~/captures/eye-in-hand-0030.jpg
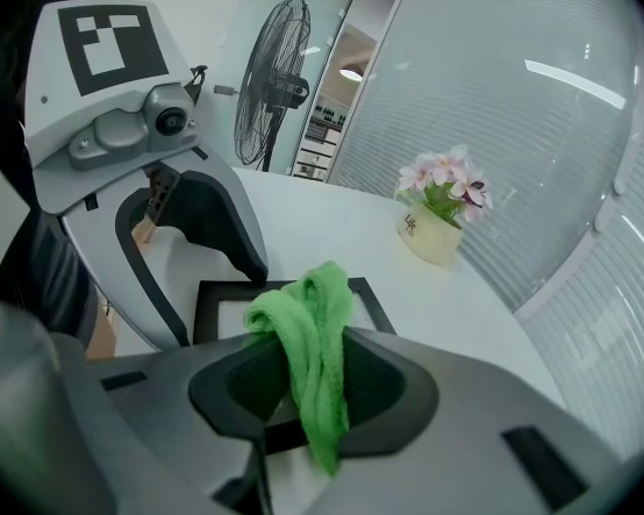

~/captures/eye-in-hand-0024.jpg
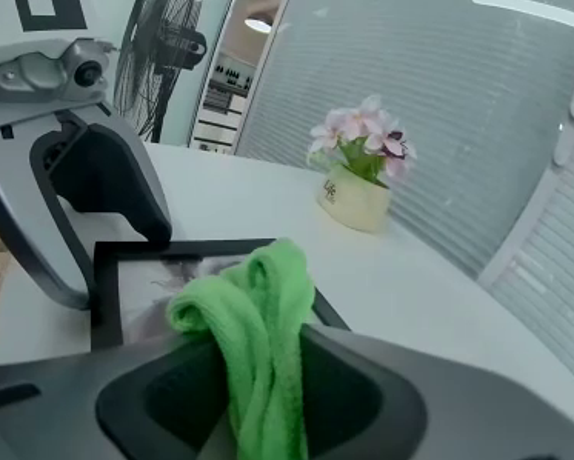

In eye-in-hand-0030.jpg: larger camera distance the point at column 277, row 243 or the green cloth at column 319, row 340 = point at column 277, row 243
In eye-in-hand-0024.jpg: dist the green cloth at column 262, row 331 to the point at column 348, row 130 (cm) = 28
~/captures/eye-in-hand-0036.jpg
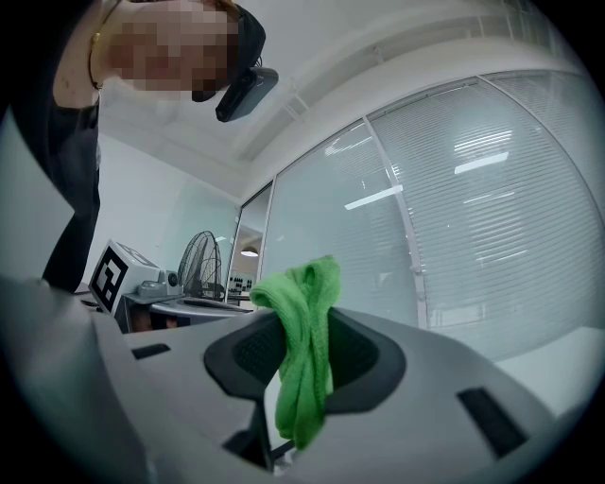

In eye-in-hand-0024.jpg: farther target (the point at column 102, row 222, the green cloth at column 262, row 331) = point at column 102, row 222
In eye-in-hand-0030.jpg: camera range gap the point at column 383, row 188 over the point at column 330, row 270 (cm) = 57
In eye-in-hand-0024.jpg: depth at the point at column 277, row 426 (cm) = 9
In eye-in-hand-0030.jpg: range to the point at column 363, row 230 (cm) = 29
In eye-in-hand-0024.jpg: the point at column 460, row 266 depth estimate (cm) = 43
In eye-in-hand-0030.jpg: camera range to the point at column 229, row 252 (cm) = 13
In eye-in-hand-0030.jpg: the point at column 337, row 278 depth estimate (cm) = 11
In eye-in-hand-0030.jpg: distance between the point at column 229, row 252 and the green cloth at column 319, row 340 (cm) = 9
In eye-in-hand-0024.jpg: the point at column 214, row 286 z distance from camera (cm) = 9
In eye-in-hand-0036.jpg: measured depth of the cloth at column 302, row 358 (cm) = 9
